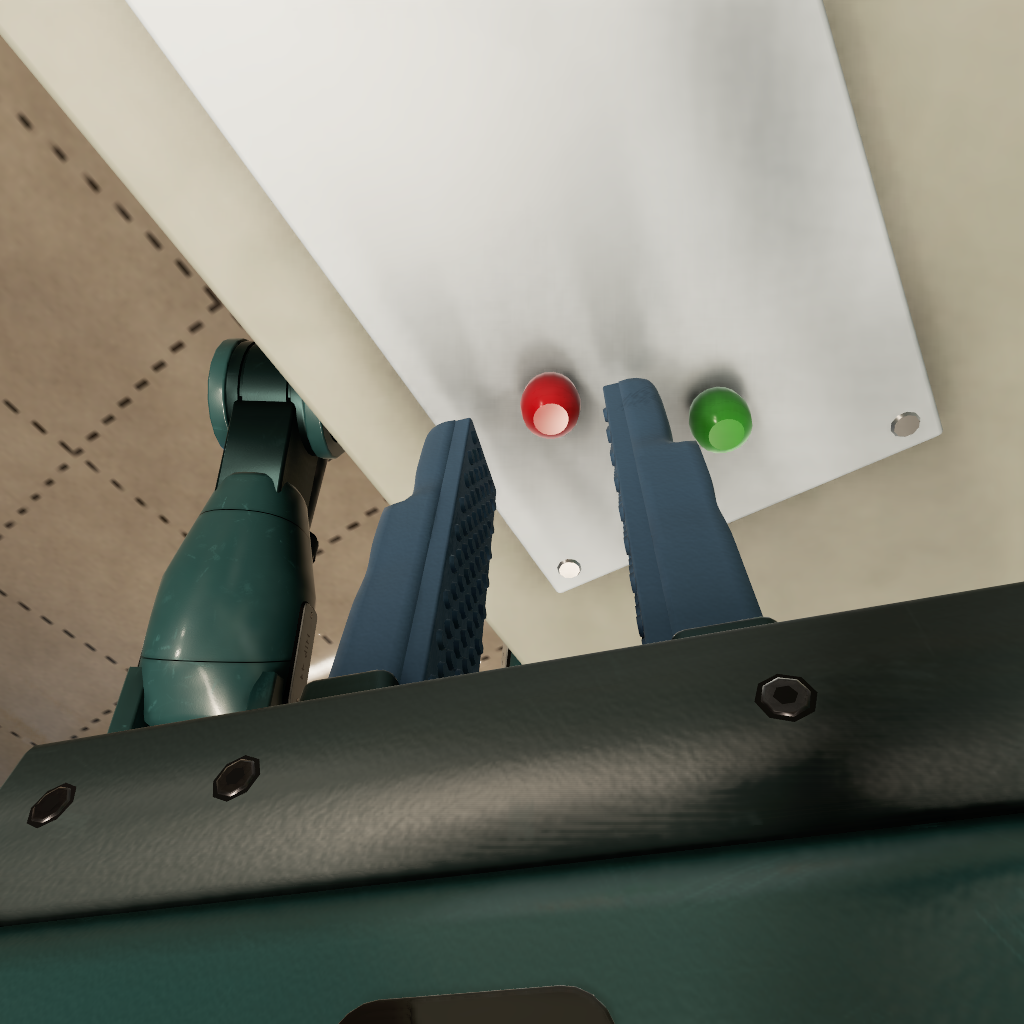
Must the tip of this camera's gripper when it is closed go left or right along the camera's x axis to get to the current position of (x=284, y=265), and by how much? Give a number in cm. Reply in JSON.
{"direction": "left", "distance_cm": 6.1}

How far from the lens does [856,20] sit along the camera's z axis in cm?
13.3

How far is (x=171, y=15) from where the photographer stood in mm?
130

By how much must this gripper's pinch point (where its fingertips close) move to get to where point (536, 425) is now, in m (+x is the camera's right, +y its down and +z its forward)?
(-0.002, -0.004, 0.008)

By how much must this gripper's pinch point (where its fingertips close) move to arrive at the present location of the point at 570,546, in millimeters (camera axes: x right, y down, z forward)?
(9, 25, 46)

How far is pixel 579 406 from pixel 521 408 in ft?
0.044

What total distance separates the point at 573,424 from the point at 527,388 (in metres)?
0.014

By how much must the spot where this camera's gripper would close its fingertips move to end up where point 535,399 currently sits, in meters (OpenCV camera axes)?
(-0.002, -0.010, 0.006)

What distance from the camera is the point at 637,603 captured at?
9.8cm

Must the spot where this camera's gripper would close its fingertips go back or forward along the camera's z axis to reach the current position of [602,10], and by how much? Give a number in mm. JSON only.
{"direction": "back", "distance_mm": 25}

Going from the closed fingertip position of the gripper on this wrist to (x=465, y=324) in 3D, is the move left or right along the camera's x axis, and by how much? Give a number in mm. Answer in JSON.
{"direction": "left", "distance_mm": 18}

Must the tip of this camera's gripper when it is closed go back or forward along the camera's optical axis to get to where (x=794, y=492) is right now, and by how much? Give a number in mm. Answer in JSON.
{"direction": "forward", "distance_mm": 33}

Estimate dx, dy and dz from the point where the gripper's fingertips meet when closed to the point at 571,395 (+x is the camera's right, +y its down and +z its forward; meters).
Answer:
(0.006, -0.011, 0.007)

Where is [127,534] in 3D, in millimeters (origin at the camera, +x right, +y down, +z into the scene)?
(-720, 42, 1307)

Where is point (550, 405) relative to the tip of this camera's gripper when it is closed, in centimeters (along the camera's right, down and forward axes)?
(0.1, -0.8, 0.5)

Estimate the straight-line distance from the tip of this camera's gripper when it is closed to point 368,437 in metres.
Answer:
0.059

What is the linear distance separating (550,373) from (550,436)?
0.049 feet

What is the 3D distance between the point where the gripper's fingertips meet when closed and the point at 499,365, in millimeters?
27

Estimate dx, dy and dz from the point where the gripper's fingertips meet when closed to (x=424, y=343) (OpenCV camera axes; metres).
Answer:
(-0.028, -0.024, 0.013)

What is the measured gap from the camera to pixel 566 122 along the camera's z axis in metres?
0.138
